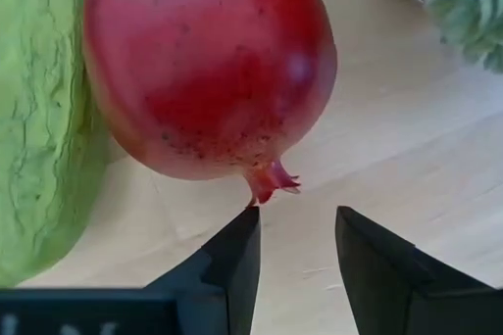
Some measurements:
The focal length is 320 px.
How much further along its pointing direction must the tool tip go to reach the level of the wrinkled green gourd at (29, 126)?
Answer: 0.6in
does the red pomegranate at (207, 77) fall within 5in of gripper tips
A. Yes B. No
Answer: A
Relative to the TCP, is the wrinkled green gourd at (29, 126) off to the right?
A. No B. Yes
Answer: A
